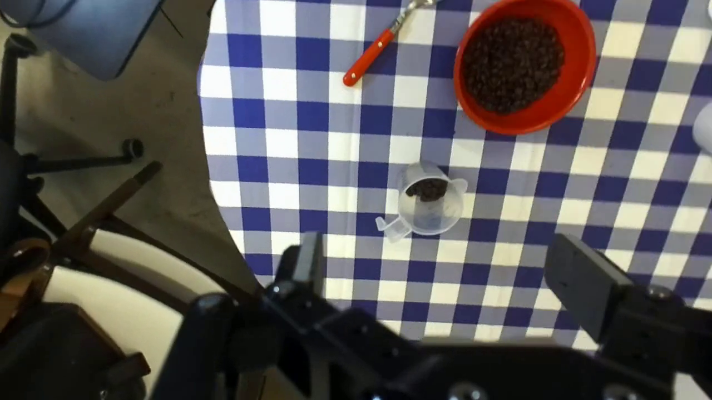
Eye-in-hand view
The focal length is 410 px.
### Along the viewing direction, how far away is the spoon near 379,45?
Approx. 512 mm.

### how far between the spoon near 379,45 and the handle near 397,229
Approx. 270 mm.

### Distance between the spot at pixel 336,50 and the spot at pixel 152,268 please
Approx. 791 mm.

